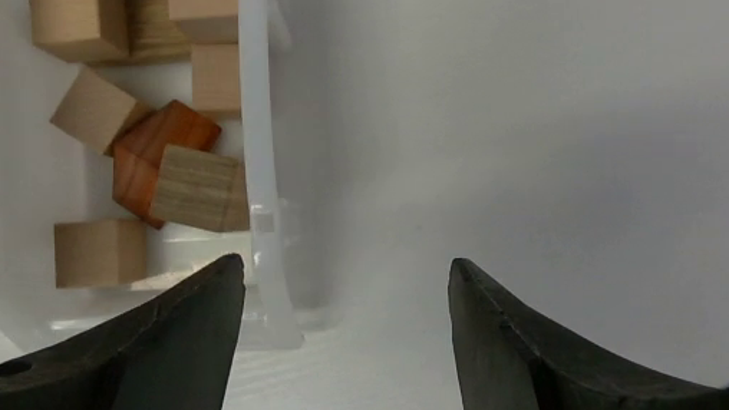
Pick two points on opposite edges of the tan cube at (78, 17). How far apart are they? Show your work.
Real size ≈ 3.9 cm
Endpoints: (32, 21), (125, 13)
Size in pixels = √((125 - 32)² + (21 - 13)²) = 93 px
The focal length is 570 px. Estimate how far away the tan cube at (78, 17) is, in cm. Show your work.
Depth = focal length × real size / size in pixels = 570 × 3.9 / 93 = 23.9 cm
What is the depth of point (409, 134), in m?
0.28
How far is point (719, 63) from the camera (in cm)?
27.7
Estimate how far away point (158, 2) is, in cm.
26.8
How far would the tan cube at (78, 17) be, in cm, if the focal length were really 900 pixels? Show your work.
Depth = focal length × real size / size in pixels = 900 × 3.9 / 93 = 37.7 cm
